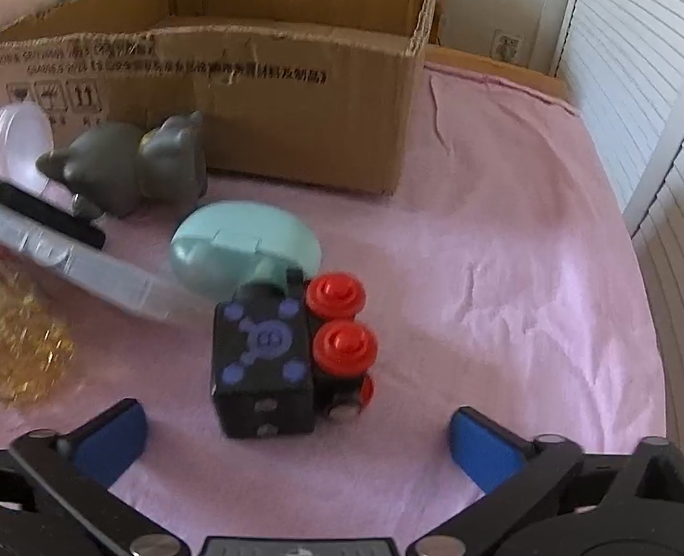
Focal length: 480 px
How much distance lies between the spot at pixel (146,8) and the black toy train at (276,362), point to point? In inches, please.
15.1
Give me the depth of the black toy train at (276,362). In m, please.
0.134
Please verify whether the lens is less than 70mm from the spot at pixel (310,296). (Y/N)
N.
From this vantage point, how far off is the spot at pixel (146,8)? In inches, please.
14.2
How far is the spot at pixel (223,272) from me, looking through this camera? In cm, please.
17.4
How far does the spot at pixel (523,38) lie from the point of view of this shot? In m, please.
1.134
